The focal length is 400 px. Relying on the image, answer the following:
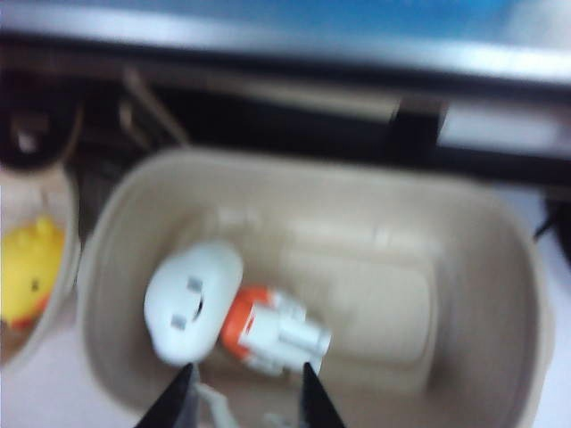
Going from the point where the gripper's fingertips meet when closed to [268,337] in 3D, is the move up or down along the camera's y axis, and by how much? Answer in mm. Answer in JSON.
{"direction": "down", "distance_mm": 22}

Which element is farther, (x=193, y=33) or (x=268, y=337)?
(x=268, y=337)

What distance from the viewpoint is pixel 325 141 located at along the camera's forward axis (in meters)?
0.191

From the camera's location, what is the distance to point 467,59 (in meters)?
0.110

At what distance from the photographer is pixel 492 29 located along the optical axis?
10.8 cm

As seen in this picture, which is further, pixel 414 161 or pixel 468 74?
pixel 414 161

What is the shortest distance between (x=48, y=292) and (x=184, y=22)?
0.140m

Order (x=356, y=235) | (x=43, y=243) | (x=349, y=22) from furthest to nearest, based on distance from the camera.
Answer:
(x=356, y=235) > (x=43, y=243) > (x=349, y=22)

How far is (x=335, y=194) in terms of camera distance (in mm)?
196

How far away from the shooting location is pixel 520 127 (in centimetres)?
16.6

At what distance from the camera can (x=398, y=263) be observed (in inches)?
8.44

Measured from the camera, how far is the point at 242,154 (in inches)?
7.36

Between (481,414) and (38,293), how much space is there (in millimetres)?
199

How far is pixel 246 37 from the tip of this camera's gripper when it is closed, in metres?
0.090

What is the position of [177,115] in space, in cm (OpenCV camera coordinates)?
(-4.8, -4.1, 17.2)

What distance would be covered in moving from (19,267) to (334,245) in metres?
0.150

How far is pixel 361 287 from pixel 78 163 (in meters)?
0.156

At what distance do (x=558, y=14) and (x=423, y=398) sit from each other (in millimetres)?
166

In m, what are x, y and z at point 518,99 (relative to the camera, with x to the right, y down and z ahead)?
(0.064, -0.032, 0.115)

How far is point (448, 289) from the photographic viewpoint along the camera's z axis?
0.208 metres

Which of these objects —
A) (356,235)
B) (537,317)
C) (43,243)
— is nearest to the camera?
(537,317)

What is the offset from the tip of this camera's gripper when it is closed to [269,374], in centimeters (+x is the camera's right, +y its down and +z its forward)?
(-0.1, 4.3, 10.6)

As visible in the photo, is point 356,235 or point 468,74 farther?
point 356,235

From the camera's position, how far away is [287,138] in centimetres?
19.3

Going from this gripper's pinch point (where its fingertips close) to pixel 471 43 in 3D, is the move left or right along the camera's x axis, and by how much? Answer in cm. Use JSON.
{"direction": "right", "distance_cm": 5.7}

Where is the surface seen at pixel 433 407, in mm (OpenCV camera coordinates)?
(65, 88, 185)

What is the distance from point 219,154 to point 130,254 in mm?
63
